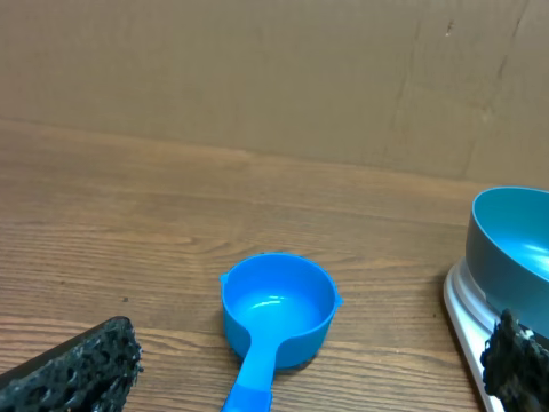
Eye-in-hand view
Q: Estimate how far from the lens the white scale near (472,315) is. [centimeters] Use a full sentence.
A: Judging by eye, the white scale is 31.7 cm from the camera.
Q: Estimate how far from the lens the small blue scoop near (281,301) is. [centimeters] Use a full sentence.
A: Judging by eye, the small blue scoop near (281,301) is 31.8 cm from the camera.
Q: left or right to line up w/ the small blue scoop near (281,301)? Use a full sentence.
A: Relative to my fingers, the small blue scoop near (281,301) is on my left.
Q: left or right of the gripper, the white scale? Use a full sentence.
A: With respect to the fingers, the white scale is located on the right.
